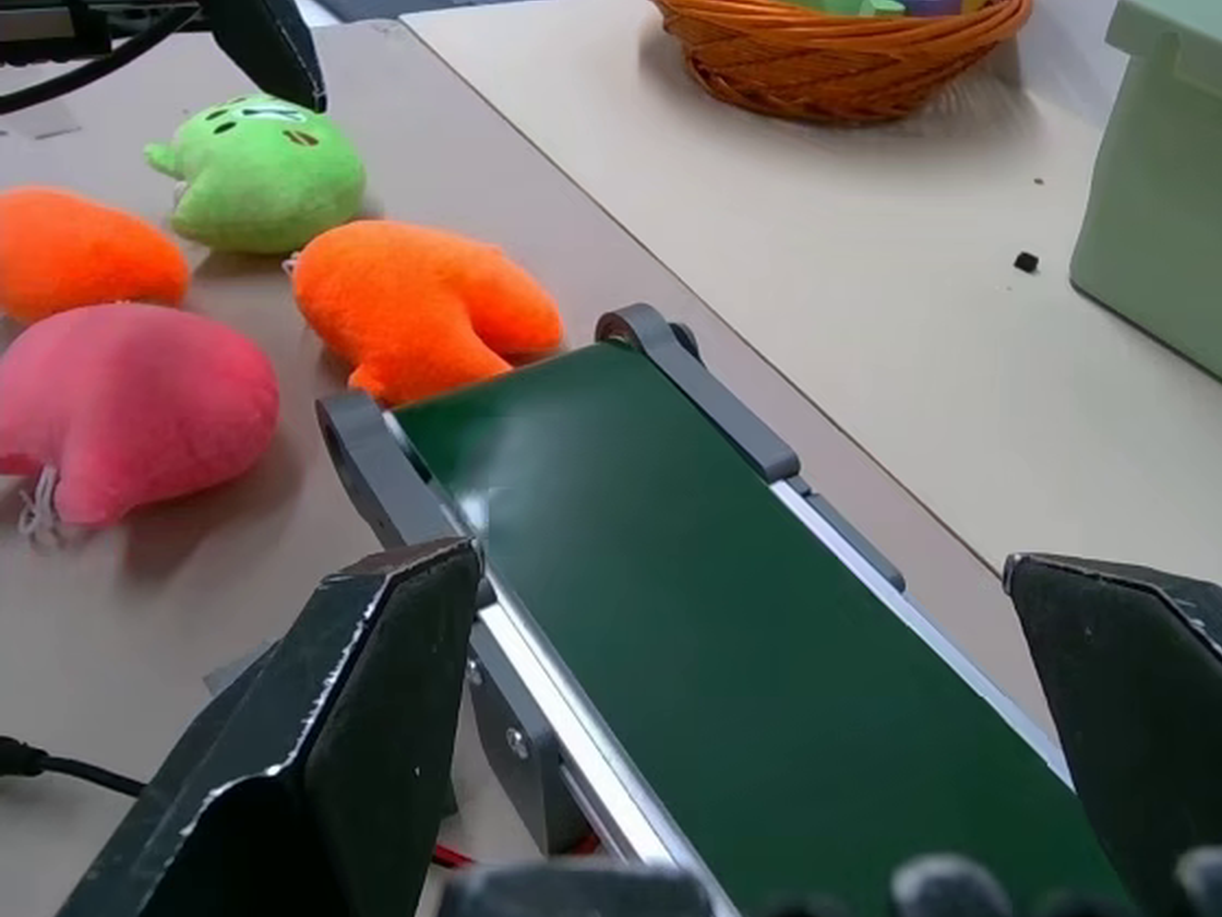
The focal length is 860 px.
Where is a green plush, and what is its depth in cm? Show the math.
Position in the image: (269, 175)
Edge pixels: (172, 211), (348, 140)
Span in the image = √((348 − 172)² + (211 − 140)²) = 190 px
Physical span ≈ 8.8 cm
Depth = focal length × physical span / span in the image = 860 × 8.8 / 190 = 39.8 cm
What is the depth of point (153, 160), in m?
0.407
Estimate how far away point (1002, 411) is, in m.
0.403
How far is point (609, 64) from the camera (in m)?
0.622
